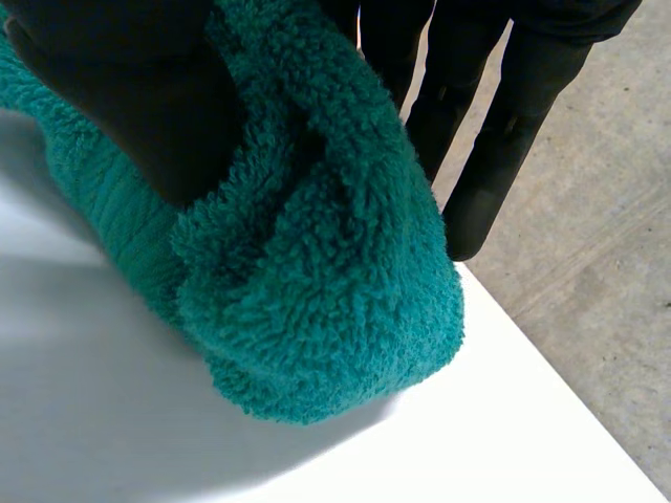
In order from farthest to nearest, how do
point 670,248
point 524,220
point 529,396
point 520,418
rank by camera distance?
point 524,220, point 670,248, point 529,396, point 520,418

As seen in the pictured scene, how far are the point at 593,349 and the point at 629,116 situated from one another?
31.0 cm

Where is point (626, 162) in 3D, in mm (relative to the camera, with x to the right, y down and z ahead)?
(386, -112, 536)

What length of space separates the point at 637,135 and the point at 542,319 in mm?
270

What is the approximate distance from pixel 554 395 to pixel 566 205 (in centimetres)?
27.4

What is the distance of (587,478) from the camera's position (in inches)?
11.79

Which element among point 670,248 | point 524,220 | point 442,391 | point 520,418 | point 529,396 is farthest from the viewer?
point 524,220

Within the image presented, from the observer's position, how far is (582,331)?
0.535m

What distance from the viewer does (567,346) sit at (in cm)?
54.2

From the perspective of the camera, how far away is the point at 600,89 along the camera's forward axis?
0.568 metres

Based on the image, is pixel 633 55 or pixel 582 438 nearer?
pixel 582 438

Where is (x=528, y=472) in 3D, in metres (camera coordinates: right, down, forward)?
(0.112, 0.128, 0.233)

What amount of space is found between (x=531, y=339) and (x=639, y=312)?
0.426 ft

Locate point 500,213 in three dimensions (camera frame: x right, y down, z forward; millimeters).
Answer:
(254, -53, 620)

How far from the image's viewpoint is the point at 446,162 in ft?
2.248

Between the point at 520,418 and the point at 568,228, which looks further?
the point at 568,228

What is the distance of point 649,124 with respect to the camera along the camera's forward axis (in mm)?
528

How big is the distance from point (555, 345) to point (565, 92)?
361 millimetres

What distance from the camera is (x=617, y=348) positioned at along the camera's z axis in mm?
511

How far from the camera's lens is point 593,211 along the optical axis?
54.9 centimetres

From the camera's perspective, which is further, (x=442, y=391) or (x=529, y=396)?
(x=529, y=396)

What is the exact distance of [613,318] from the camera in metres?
0.518

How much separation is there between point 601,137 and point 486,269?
0.772ft
